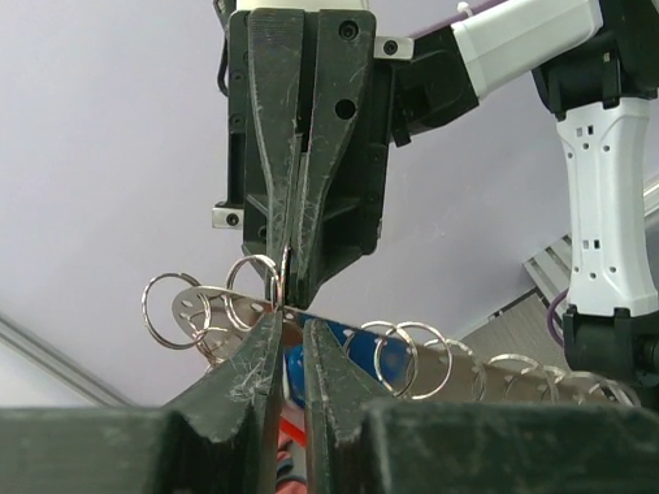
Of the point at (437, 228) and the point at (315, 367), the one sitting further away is the point at (437, 228).
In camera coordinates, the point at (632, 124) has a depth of 456mm.
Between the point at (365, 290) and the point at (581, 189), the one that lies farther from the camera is the point at (365, 290).
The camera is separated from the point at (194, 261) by 797mm.
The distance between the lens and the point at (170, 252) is 786mm.
